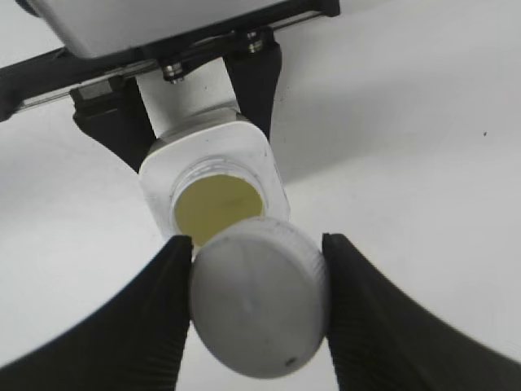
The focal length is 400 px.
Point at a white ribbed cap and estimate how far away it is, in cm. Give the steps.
Position in the image: (259, 284)
Endpoints: (190, 298), (328, 298)
Size in the image = 328 - 190 = 138 px
Physical size: about 3.7 cm
Depth = focal length * physical size / size in the image = 400 * 3.7 / 138 = 10.7 cm
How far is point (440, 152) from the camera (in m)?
0.274
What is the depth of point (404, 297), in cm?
8.5
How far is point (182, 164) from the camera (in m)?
0.165
